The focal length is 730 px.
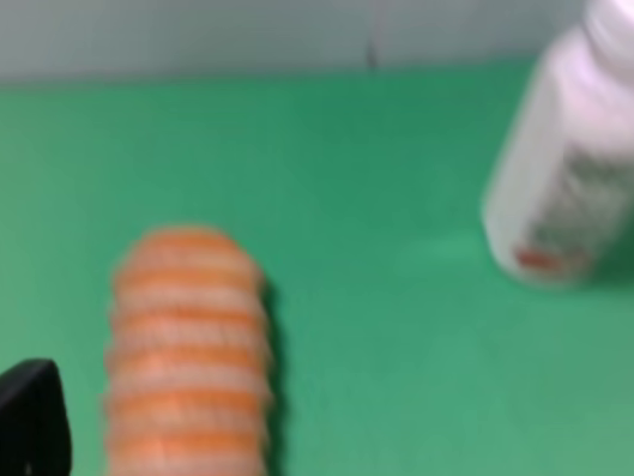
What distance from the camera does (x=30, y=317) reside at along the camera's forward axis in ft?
1.187

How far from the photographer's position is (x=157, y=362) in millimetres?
287

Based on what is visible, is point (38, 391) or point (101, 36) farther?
point (101, 36)

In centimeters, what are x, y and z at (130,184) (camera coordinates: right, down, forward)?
(-10.7, -3.1, 42.1)

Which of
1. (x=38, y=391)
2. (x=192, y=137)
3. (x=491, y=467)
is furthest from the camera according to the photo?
(x=192, y=137)

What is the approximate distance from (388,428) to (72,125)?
0.269 meters

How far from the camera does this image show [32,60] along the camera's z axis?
0.471 m

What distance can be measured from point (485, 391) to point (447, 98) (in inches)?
8.19

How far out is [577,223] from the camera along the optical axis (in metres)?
0.329

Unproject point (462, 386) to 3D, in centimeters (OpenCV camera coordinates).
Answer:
(6.8, 7.0, 34.4)

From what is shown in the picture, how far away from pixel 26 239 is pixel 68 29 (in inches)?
5.80

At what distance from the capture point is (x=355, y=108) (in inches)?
18.39

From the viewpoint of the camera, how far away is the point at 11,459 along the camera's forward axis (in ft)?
0.301

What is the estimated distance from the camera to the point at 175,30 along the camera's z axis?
0.466m

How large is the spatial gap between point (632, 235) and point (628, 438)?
117 mm

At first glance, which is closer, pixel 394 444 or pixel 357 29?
pixel 394 444

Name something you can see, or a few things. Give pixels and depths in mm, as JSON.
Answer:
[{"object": "roll", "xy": [191, 369], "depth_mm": 284}]

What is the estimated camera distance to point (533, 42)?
0.501 meters
